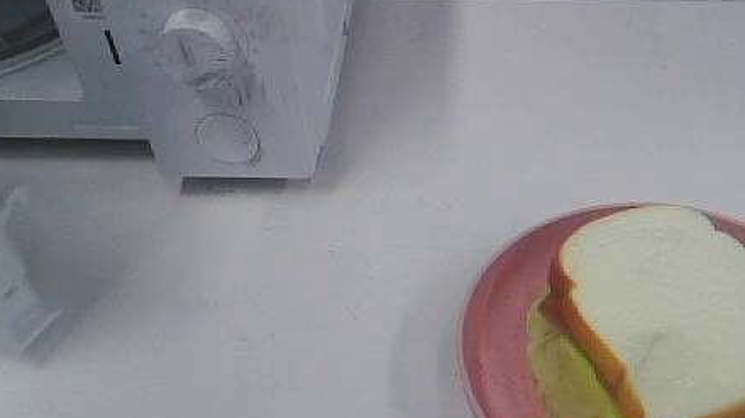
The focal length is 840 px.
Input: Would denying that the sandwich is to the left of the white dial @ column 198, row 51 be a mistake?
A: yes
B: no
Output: B: no
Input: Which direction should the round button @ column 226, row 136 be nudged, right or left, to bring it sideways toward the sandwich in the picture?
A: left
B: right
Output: B: right
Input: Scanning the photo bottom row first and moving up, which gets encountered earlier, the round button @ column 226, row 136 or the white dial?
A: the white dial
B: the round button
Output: B: the round button
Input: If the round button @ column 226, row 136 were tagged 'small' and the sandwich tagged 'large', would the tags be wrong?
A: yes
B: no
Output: B: no
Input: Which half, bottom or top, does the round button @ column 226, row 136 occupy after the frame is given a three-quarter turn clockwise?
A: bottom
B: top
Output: A: bottom
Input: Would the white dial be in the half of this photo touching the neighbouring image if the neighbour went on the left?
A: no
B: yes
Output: B: yes
